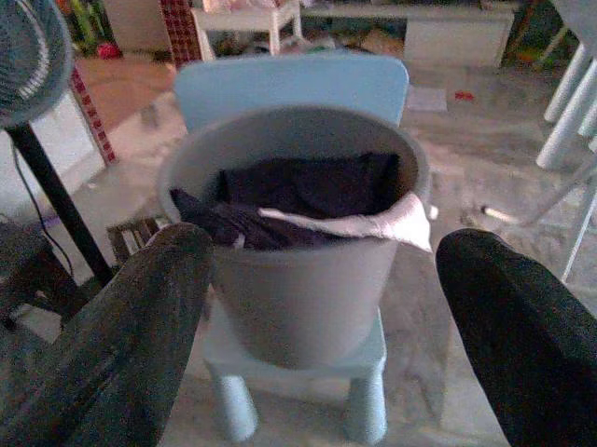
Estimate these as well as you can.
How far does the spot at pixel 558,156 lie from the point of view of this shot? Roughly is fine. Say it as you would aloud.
One hundred forty-six centimetres.
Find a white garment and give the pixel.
354,224
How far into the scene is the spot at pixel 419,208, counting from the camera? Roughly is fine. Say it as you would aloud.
Thirty-five centimetres.
